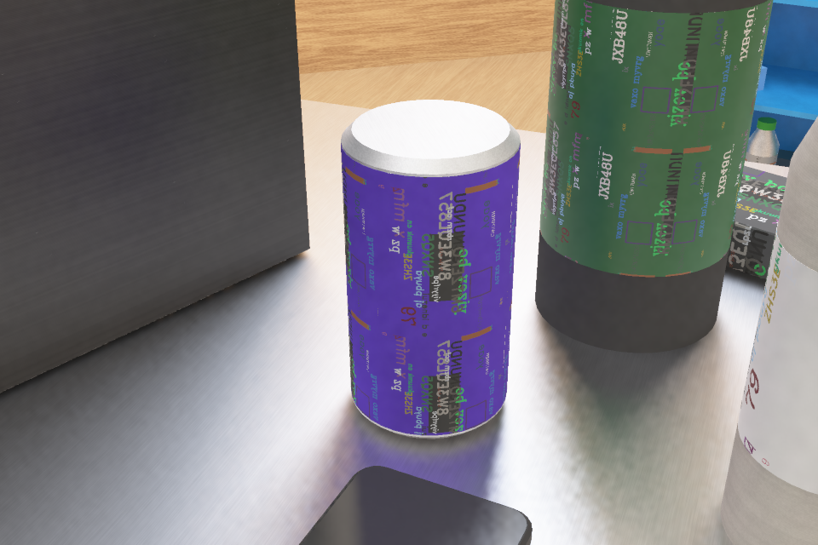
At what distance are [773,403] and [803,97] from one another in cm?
147.4

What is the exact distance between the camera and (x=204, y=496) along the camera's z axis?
0.373 metres

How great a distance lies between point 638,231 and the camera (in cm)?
42.3

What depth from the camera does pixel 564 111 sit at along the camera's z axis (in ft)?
1.385

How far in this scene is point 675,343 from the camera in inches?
17.87

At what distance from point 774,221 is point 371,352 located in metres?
0.241

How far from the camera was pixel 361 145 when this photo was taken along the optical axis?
0.352 metres

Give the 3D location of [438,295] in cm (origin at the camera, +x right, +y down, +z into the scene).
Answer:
(1.1, 0.8, 36.3)

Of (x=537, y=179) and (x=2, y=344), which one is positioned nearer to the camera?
(x=2, y=344)

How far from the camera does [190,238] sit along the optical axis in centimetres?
47.2

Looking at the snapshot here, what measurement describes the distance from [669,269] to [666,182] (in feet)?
0.138

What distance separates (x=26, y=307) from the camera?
0.420 metres

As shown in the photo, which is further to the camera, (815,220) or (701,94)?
(701,94)

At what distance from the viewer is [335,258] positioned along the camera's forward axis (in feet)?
1.743

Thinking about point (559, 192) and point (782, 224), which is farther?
point (559, 192)

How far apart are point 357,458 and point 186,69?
0.185 meters

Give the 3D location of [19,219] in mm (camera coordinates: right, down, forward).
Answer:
(-158, -22, 403)
